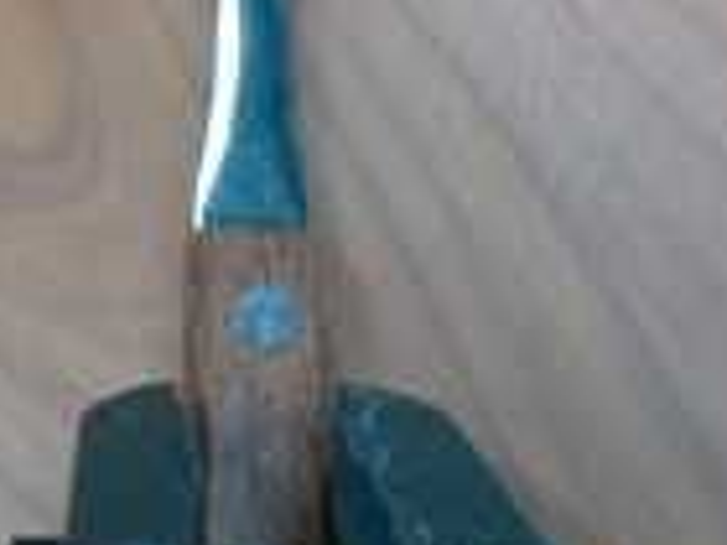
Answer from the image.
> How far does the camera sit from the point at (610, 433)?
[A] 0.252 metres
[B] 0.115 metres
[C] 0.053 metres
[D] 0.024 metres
B
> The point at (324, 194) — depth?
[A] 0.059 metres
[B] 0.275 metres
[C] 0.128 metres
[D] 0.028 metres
C
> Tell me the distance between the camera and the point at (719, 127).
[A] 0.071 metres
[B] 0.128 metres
B
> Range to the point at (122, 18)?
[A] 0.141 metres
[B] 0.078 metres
A
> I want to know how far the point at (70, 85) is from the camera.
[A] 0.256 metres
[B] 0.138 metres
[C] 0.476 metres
B
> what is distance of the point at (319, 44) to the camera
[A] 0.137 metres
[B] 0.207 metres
A
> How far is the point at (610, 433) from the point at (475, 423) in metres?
0.013 metres
